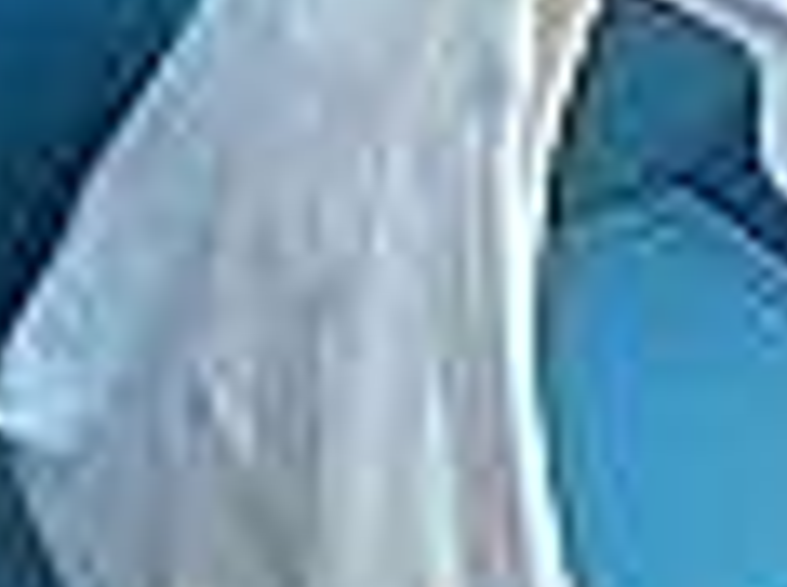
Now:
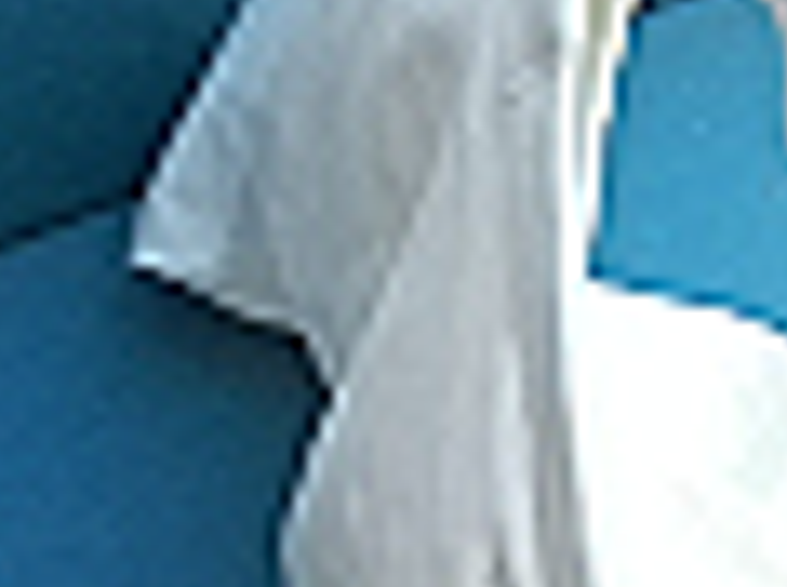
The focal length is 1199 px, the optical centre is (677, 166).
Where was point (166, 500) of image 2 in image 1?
out of view
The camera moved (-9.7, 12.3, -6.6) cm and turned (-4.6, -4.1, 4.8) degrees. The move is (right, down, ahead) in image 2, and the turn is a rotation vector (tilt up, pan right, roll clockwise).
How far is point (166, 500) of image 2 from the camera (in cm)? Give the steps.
Same point in image 1: out of view, so can't triangulate
Depth ≈ 43.7 cm
